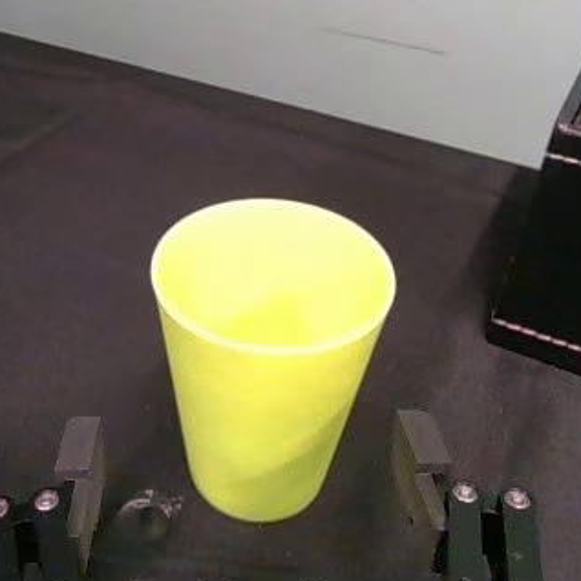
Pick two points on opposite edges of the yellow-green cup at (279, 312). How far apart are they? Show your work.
True size: about 9.1 cm
Edges: (257, 199), (315, 495)
Size in the image = sqrt((315 - 257)^2 + (495 - 199)^2) = 302 px
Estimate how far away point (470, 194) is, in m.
0.37
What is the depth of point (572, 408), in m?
0.25
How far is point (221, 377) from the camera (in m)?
0.17
